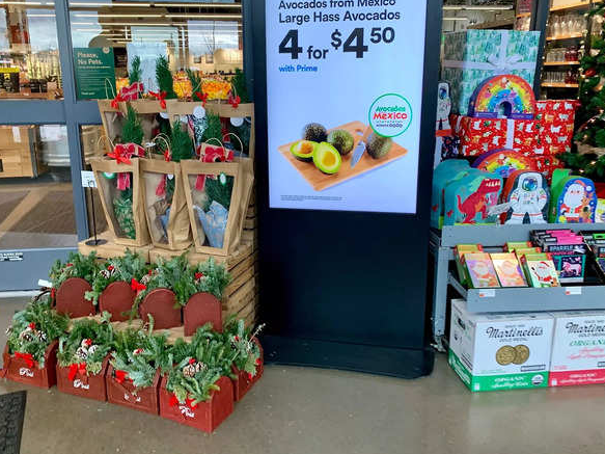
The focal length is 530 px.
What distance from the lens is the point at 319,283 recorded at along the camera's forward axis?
2.84m

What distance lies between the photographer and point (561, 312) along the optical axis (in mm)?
2791

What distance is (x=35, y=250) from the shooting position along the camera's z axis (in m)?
3.89

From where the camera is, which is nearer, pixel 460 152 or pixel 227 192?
pixel 227 192

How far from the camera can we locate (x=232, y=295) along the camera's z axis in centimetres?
275

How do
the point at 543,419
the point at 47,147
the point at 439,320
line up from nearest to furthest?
the point at 543,419 → the point at 439,320 → the point at 47,147

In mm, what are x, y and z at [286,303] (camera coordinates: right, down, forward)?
(-86, 419, 2908)

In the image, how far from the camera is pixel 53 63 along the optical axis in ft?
12.0

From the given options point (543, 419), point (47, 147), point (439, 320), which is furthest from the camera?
point (47, 147)

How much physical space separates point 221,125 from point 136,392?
1.37m

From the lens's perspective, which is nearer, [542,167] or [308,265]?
[308,265]

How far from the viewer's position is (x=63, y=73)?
3.61m

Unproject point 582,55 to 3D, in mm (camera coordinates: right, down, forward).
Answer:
(2041, -1249, 3881)

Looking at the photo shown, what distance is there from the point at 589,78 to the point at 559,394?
2108 millimetres

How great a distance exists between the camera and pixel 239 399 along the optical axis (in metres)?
2.59

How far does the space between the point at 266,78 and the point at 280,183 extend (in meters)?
0.53

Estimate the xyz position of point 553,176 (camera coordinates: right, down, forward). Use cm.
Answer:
(152, -31, 324)

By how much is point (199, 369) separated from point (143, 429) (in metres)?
0.37

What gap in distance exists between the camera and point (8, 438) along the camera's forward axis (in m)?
2.31

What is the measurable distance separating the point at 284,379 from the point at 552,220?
70.5 inches

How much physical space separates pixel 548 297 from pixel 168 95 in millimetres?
2315

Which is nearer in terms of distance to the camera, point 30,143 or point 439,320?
point 439,320

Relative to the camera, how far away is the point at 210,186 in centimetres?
264
